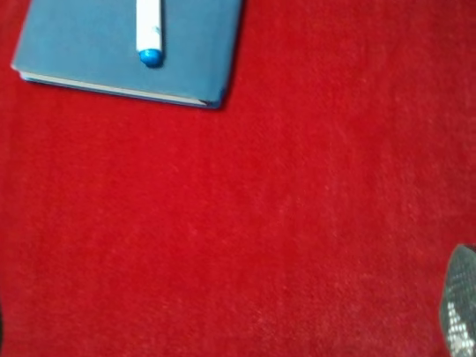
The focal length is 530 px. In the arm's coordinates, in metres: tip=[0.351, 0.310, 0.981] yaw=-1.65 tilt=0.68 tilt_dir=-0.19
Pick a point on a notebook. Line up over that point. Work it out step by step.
Notebook: at (80, 17)
Spot straight below the gripper: (170, 306)
Error right in the image ≈ -0.066 m
Error up in the image ≈ 0.203 m
Image right, in the arm's axes = (cos(yaw), sin(yaw)) = (cos(-1.65), sin(-1.65)) = (-0.079, -0.997)
Image up, in the arm's axes = (-sin(yaw), cos(yaw)) = (0.997, -0.079)
Move = error right × image right + error up × image up = -0.066 × (-0.079, -0.997) + 0.203 × (0.997, -0.079) = (0.208, 0.050) m
Goal = tip + move = (0.351, 0.310) + (0.208, 0.050) = (0.559, 0.360) m
Length of the move = √(0.208² + 0.050²) = 0.214 m
Lined up already (within 0.02 m)? 0.214 ≥ 0.02, so no
